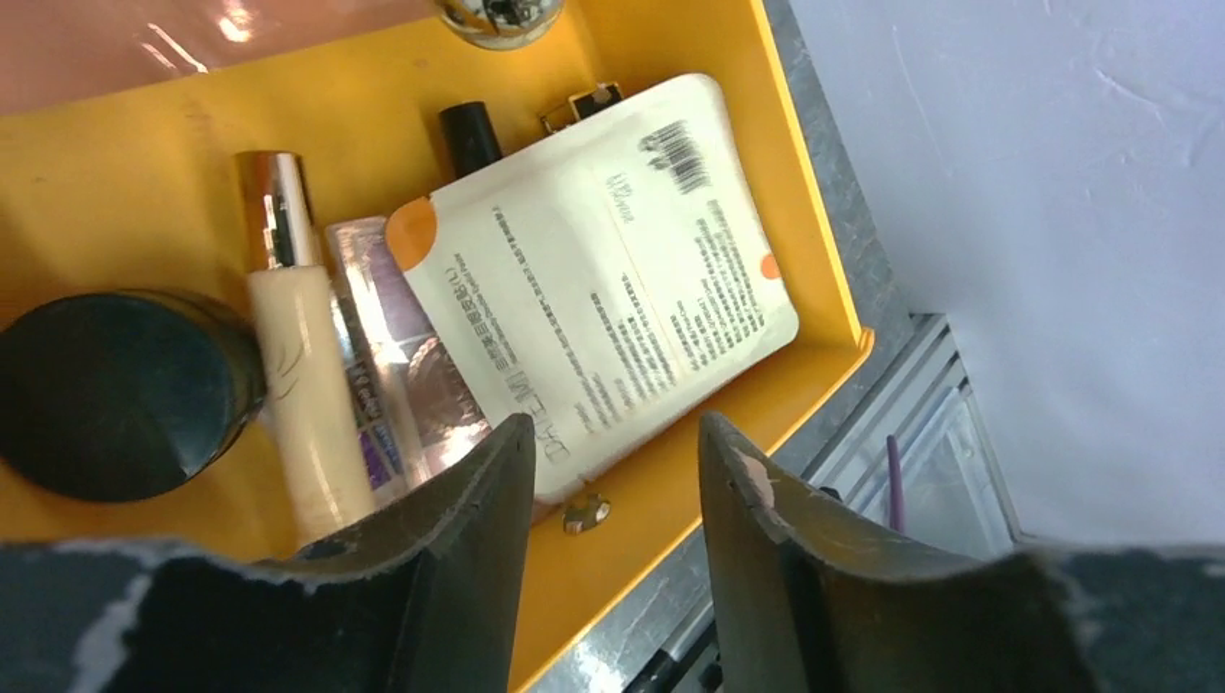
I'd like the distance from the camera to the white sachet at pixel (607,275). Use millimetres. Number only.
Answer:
196
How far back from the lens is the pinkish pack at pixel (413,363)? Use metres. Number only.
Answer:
0.179
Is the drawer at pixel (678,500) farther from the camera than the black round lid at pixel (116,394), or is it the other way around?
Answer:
drawer
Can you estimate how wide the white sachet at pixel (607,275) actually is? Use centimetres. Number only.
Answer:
11.2
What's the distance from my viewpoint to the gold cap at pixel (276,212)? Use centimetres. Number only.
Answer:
15.1
